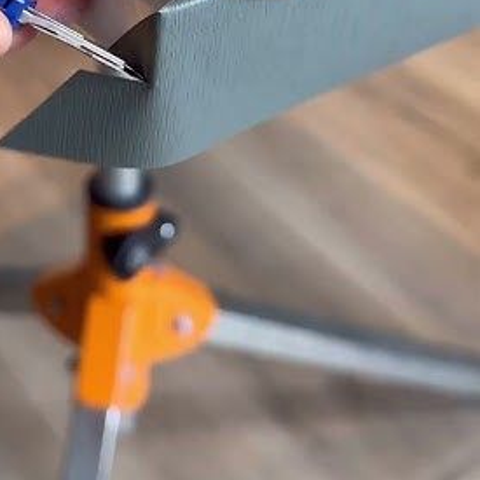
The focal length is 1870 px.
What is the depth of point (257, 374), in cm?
141.4
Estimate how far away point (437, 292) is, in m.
1.498
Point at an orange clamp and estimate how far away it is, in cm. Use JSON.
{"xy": [123, 315], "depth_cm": 120.0}
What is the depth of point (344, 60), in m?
0.822
